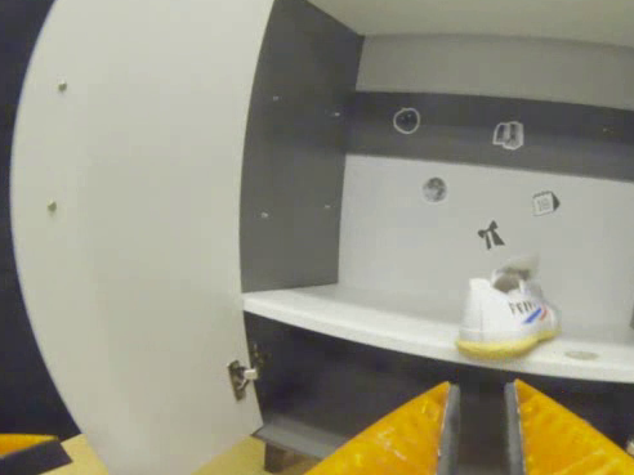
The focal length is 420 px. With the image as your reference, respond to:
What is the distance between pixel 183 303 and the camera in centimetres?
40.6

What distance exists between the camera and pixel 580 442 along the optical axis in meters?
0.08

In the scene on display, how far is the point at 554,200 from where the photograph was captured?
0.51m

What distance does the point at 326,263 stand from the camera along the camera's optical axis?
2.164 feet

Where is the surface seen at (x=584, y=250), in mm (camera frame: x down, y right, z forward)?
(23, 372, 493)

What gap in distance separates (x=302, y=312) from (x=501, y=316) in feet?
0.73

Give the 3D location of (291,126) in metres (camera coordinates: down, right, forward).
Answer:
(-0.160, -0.040, 0.529)

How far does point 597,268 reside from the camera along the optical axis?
48.6 centimetres

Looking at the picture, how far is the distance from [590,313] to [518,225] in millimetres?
190

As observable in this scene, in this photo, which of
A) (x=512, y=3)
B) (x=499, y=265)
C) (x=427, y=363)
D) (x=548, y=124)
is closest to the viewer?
(x=512, y=3)

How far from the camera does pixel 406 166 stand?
61.9 centimetres

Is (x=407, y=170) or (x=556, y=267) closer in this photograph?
(x=556, y=267)

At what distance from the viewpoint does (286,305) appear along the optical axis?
1.547 feet

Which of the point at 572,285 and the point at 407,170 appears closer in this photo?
the point at 572,285

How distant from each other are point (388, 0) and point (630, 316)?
62.5 cm

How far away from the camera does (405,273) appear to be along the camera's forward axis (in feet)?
2.14

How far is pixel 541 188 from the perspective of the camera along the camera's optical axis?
1.688ft

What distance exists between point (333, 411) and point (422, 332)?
251 mm

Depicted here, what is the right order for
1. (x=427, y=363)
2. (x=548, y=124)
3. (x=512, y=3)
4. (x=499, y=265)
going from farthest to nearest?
(x=427, y=363)
(x=499, y=265)
(x=548, y=124)
(x=512, y=3)

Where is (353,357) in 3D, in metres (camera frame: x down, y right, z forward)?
(0.238, 0.054, 0.707)

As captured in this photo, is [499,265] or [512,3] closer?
[512,3]

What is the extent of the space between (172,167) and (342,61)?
1.184ft

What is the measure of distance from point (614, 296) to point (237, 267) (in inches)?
20.39
